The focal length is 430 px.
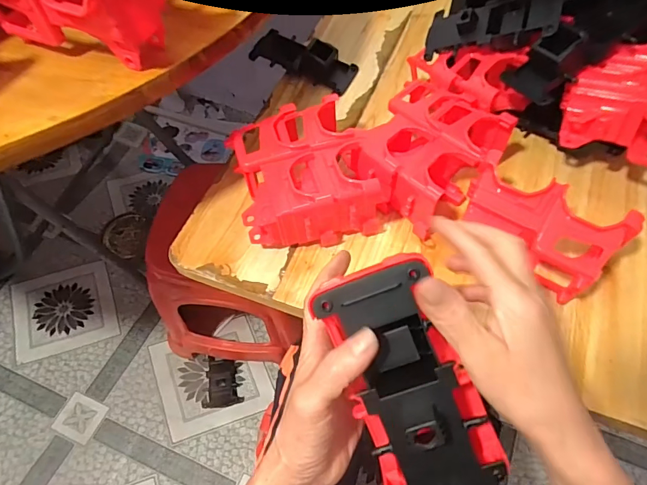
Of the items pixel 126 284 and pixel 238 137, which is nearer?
pixel 238 137

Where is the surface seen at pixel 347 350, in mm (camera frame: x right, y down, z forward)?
(14, 64, 252)

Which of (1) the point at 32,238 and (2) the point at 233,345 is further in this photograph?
(1) the point at 32,238

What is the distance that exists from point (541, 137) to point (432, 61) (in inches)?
6.64

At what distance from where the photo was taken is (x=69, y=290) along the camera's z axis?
3.417 ft

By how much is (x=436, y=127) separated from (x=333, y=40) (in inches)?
11.96

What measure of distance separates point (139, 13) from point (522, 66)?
0.39 meters

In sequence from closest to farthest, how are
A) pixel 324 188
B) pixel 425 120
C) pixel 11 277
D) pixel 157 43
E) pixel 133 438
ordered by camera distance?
pixel 157 43 < pixel 324 188 < pixel 425 120 < pixel 133 438 < pixel 11 277

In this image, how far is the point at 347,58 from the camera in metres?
0.65

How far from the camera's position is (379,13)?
70.7cm

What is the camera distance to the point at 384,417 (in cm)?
26.6

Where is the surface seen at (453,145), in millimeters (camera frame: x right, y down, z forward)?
(137, -103, 453)

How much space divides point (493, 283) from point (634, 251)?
307 millimetres

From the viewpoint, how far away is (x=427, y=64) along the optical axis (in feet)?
1.75

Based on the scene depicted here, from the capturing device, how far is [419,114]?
0.48 m

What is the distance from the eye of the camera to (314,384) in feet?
0.82

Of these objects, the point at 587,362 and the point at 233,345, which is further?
the point at 233,345

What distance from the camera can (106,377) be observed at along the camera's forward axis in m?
0.93

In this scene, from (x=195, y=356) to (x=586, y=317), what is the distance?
2.531ft

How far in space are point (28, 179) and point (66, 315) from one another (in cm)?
48.8

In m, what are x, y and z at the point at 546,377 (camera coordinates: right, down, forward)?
(0.123, 0.074, 0.235)

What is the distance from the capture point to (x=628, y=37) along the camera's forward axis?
0.44 metres

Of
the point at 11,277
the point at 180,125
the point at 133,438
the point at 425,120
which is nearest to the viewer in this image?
the point at 425,120
